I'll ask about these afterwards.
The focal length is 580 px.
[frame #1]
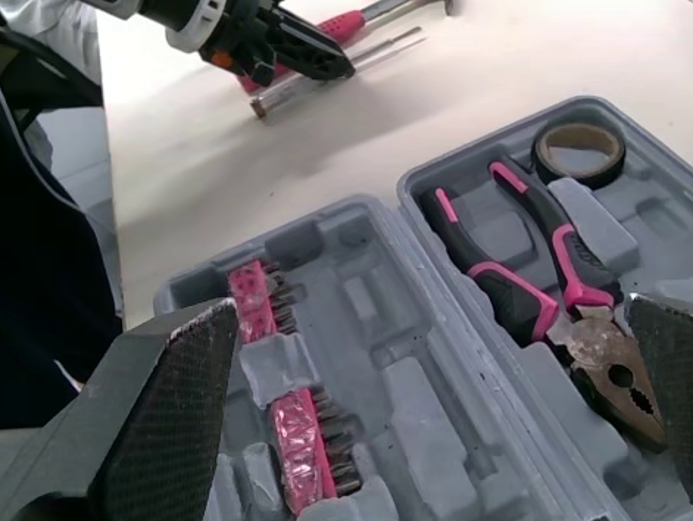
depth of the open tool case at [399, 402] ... 8 in
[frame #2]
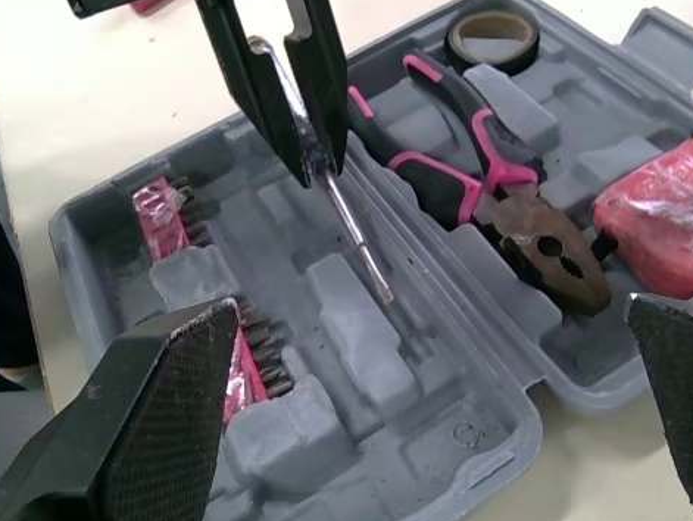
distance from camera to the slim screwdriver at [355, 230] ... 8 in
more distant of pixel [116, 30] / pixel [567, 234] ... Pixel [116, 30]
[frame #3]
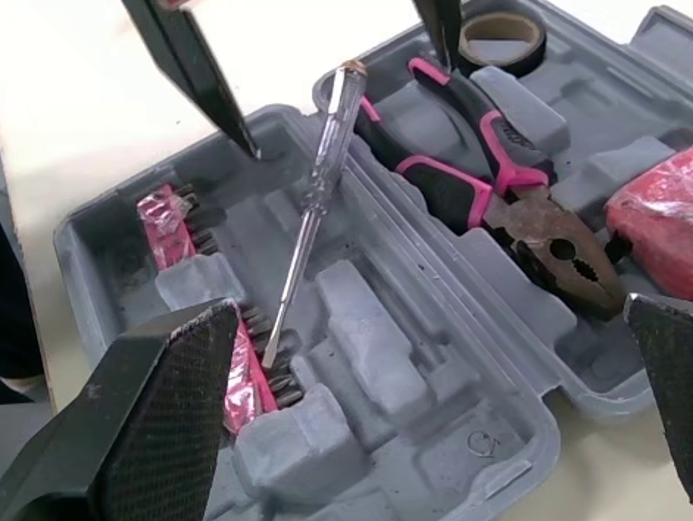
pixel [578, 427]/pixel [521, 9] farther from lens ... Pixel [521, 9]
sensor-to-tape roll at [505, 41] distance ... 11 in
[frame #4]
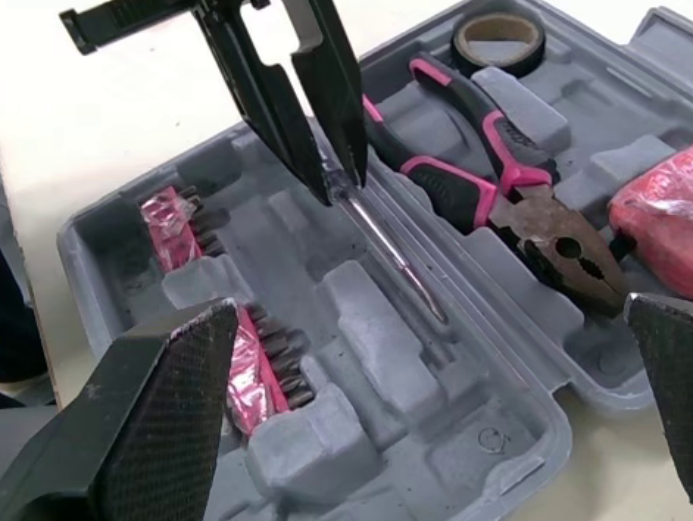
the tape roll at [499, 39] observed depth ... 11 in
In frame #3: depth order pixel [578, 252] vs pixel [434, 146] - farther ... Pixel [434, 146]
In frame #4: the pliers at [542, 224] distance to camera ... 8 in
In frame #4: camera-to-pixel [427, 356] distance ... 7 in
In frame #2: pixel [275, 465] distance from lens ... 7 in
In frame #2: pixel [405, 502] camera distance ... 7 in
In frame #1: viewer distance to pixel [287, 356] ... 9 in
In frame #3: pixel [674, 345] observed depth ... 3 in
